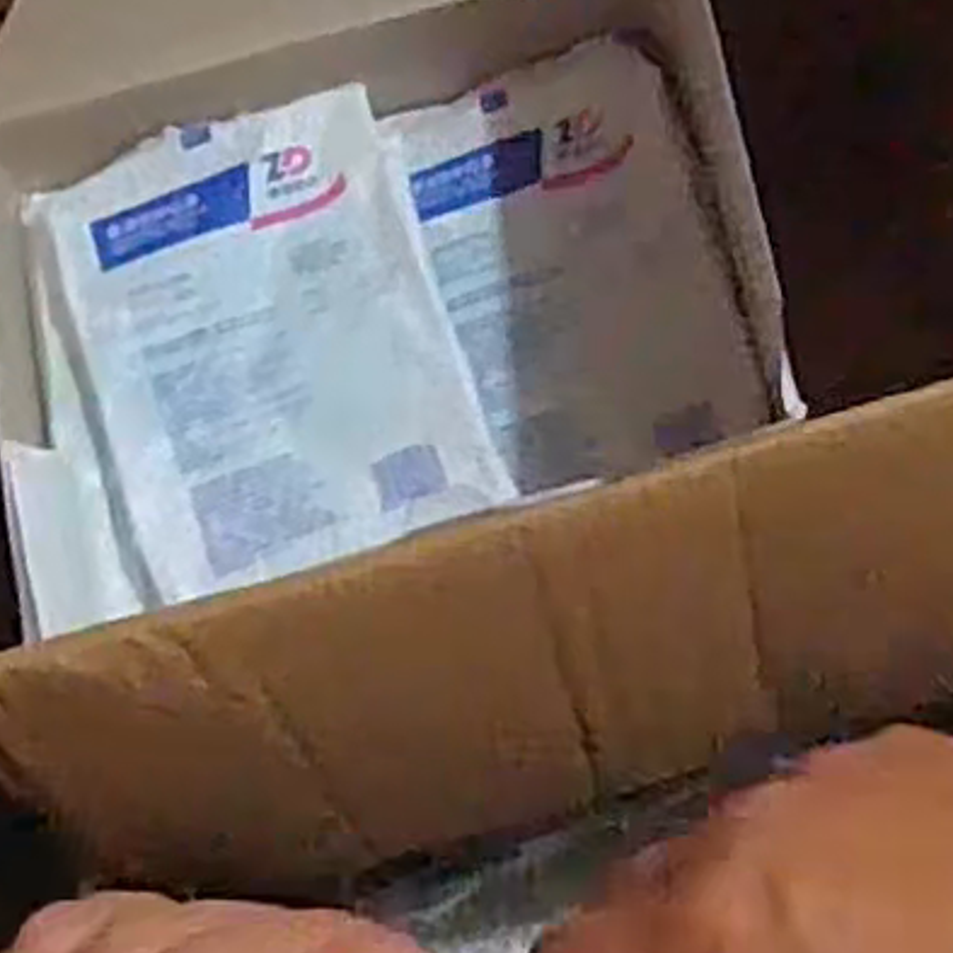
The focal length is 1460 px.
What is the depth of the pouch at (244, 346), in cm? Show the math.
Endpoints: (176, 128), (326, 565)
Real size ≈ 17.1 cm
Size in the image = sqrt((326 - 176)^2 + (565 - 128)^2) = 462 px
Distance from the camera = focal length * real size / size in the image = 1460 * 17.1 / 462 = 54.0 cm
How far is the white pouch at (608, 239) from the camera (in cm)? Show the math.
Endpoints: (509, 73), (658, 467)
Real size ≈ 16.4 cm
Size in the image = sqrt((658 - 509)^2 + (467 - 73)^2) = 421 px
Distance from the camera = focal length * real size / size in the image = 1460 * 16.4 / 421 = 56.9 cm
